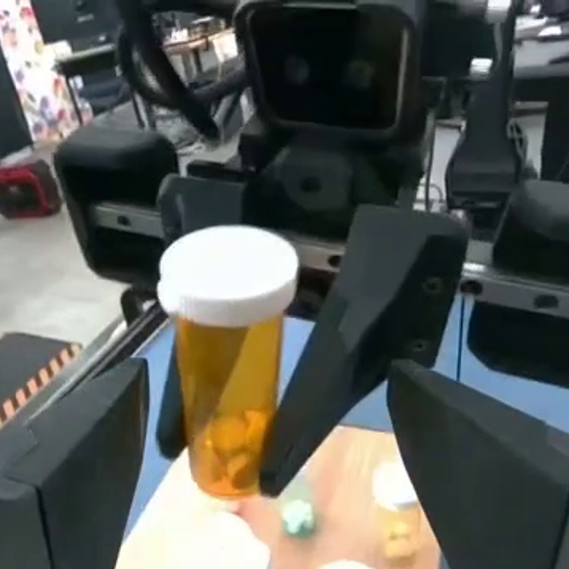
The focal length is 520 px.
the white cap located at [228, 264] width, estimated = 0.026m
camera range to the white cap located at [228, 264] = 0.102m
